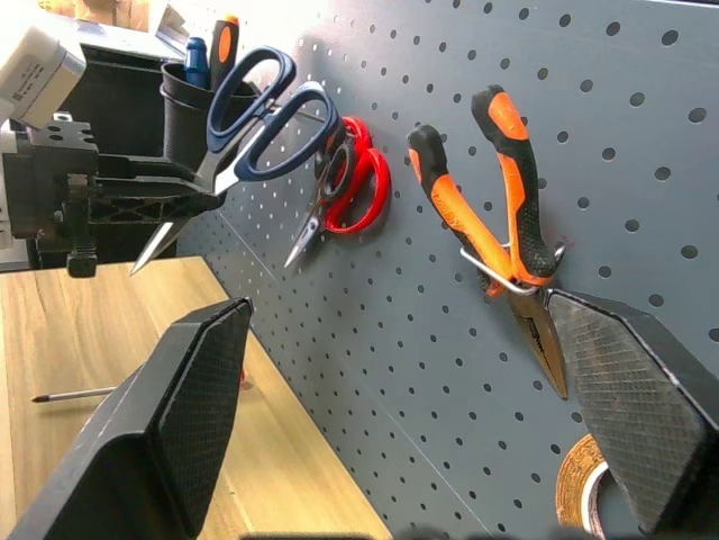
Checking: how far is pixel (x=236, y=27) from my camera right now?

Pixel (x=236, y=27) sits about 39.0 centimeters away.

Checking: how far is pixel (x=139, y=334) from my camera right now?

Pixel (x=139, y=334) sits about 48.5 centimeters away.

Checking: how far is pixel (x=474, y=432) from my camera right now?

Pixel (x=474, y=432) sits about 27.9 centimeters away.

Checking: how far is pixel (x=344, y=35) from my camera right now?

Pixel (x=344, y=35) sits about 33.6 centimeters away.

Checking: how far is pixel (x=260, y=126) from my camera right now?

Pixel (x=260, y=126) sits about 27.5 centimeters away.

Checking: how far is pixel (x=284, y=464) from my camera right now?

Pixel (x=284, y=464) sits about 38.7 centimeters away.

